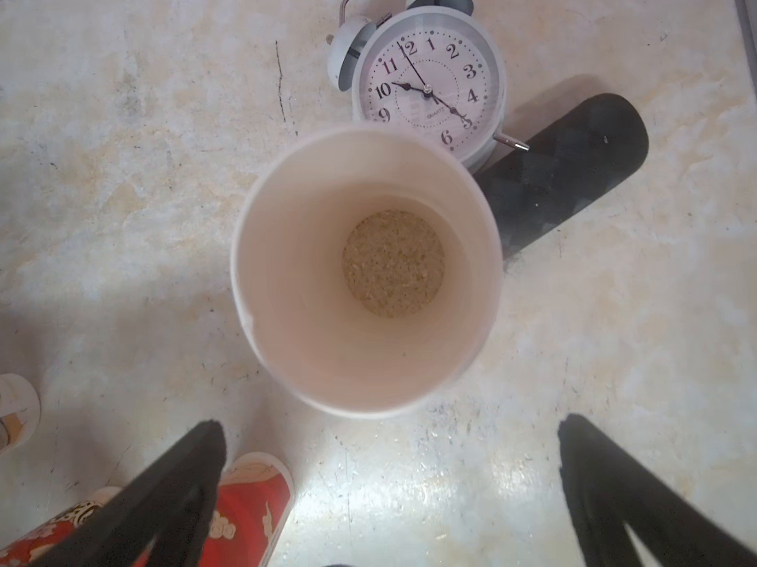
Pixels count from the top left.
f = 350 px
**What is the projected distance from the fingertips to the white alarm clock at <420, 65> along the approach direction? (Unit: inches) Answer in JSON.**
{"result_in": 8.0}

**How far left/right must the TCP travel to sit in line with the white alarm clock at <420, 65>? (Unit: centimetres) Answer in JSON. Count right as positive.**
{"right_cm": 2.0}

